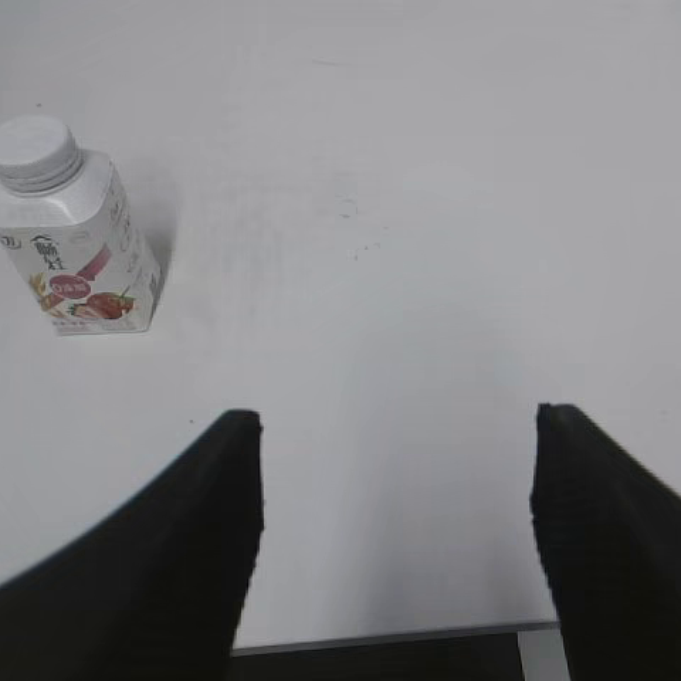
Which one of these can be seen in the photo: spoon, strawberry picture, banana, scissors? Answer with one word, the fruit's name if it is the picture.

Strawberry

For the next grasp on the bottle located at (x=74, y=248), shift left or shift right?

left

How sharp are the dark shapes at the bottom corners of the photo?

They look soft and blurry.

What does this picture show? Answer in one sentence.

A small white drink bottle with fruit printed on its label stands at the left on a plain whitish tabletop, with two dark gripper fingers reaching in from the bottom corners.

